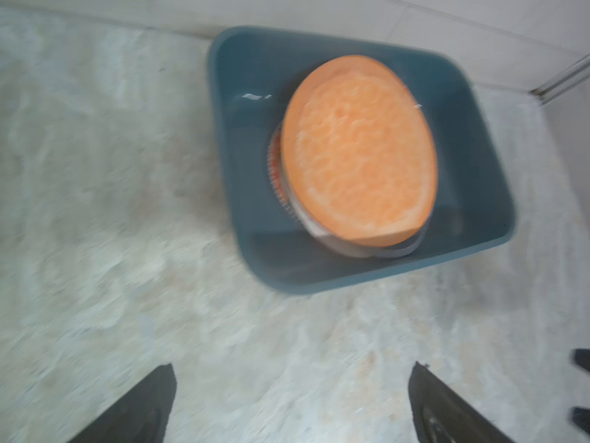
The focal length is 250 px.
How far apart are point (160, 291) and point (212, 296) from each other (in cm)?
4.5

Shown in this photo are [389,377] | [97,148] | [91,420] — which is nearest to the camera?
[91,420]

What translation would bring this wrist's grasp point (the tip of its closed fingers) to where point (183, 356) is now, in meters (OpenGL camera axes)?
(-0.097, -0.058, -0.120)

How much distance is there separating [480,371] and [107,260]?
1.431ft

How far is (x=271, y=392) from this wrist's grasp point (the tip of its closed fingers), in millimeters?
169

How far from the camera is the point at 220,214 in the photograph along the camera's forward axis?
254 millimetres

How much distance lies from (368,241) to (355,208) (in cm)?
3.8

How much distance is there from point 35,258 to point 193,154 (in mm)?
151

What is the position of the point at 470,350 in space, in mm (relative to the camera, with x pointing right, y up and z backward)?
(226, -155, -314)

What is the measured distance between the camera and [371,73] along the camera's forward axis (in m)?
0.307

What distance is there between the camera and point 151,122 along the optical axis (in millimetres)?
258

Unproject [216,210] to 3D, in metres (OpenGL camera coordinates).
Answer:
(-0.081, 0.010, -0.254)

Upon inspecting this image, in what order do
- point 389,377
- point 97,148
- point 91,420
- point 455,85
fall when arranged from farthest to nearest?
point 455,85 → point 389,377 → point 97,148 → point 91,420

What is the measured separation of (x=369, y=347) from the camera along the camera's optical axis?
27.1 centimetres

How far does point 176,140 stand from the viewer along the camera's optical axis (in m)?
0.261

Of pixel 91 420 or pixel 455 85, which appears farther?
pixel 455 85

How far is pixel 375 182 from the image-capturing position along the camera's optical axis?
293mm

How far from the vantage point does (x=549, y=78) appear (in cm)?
53.1

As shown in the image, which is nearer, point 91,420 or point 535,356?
point 91,420

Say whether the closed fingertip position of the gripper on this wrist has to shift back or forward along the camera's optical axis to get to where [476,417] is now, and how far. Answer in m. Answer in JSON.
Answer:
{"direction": "back", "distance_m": 0.030}

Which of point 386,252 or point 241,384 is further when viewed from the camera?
point 386,252

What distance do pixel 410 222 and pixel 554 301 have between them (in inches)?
12.30

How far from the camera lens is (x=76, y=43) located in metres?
0.254

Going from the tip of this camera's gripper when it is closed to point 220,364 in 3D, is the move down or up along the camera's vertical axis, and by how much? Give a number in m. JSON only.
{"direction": "down", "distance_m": 0.069}

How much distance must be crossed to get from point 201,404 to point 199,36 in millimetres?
374

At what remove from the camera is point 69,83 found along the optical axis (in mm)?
242

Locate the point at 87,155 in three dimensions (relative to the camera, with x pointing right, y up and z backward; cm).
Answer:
(-19.0, 5.6, -22.8)
